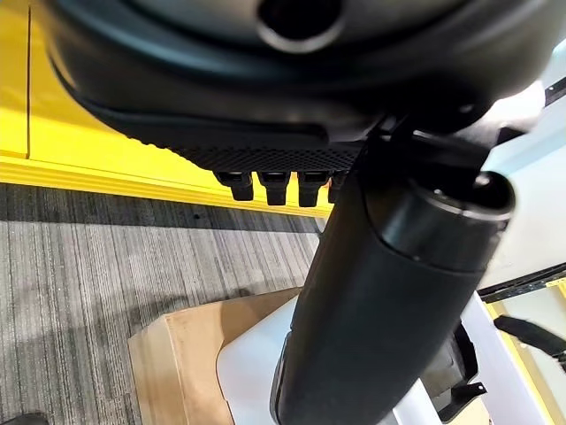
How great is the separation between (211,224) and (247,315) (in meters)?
0.34

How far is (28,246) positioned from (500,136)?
2.121ft

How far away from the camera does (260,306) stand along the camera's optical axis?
51.1cm

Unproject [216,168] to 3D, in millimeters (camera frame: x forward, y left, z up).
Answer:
(91, 26, 19)

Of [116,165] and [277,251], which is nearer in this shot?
[116,165]

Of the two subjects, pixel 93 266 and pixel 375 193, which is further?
pixel 93 266

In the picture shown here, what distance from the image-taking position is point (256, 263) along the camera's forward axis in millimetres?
779

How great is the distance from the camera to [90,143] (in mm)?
401

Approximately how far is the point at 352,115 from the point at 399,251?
0.04 m

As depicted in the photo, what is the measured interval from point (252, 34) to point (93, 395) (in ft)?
1.89

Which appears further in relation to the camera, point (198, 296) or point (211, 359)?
point (198, 296)

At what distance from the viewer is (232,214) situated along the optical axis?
812mm

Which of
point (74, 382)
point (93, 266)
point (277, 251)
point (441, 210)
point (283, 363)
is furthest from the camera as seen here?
point (277, 251)

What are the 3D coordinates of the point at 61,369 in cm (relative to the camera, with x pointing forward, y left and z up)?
(41.3, 36.1, -22.6)

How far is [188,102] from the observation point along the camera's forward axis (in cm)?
6.0

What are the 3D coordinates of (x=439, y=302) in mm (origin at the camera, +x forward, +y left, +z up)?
(75, -41, -22)

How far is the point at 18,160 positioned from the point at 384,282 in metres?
0.46

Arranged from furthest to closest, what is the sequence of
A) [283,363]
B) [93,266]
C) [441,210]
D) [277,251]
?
[277,251] > [93,266] > [283,363] > [441,210]

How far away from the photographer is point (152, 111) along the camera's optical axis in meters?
0.06

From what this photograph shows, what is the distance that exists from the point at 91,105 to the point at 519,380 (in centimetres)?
69.5

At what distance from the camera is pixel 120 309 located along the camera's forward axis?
0.50 m

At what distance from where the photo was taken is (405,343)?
0.08 m

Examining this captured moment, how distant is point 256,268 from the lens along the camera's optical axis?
0.77 metres
